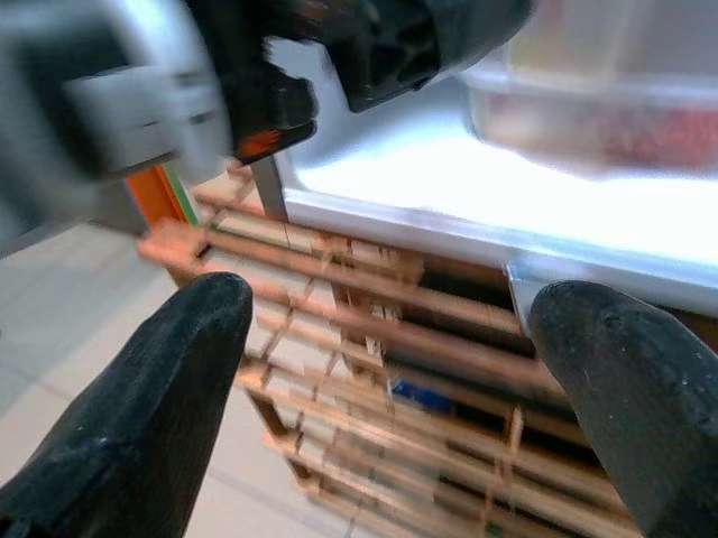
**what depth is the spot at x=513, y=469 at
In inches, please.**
About 14.7 inches.

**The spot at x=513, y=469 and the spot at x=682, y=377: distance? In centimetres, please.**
About 35.8 centimetres.

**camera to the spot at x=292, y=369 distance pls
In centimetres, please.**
About 47.8 centimetres.

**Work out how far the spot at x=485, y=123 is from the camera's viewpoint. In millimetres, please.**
About 299 millimetres.

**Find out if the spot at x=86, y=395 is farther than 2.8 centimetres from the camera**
Yes.

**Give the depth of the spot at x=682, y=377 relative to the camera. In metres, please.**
About 0.062 metres.

